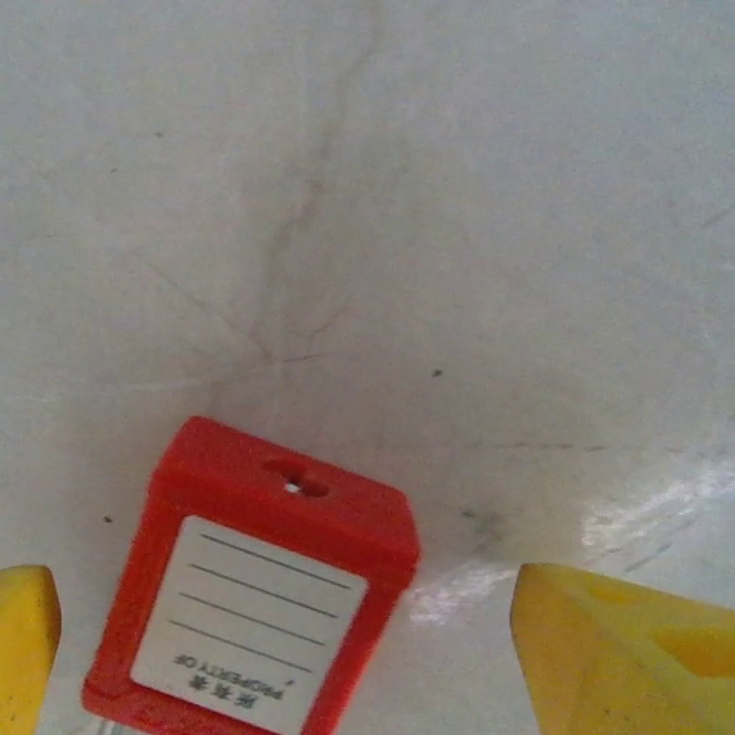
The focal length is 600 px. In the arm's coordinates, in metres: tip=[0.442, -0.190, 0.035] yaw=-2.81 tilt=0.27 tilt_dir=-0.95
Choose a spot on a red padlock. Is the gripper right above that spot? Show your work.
Red padlock: pixel (258, 590)
Where the gripper would land: (284, 597)
Error right in the image ≈ -0.003 m
Error up in the image ≈ 0.006 m
Image right, in the arm's axes = (cos(yaw), sin(yaw)) = (cos(-2.81), sin(-2.81)) = (-0.946, -0.326)
Image up, in the arm's axes = (-sin(yaw), cos(yaw)) = (0.326, -0.946)
Move = error right × image right + error up × image up = -0.003 × (-0.946, -0.326) + 0.006 × (0.326, -0.946) = (0.005, -0.005) m
Goal = tip + move = (0.442, -0.190) + (0.005, -0.005) = (0.447, -0.195) m
Distance to move = √(0.005² + (-0.005)²) = 0.007 m
Lined up (within 0.02 m)? 0.007 < 0.02, so yes
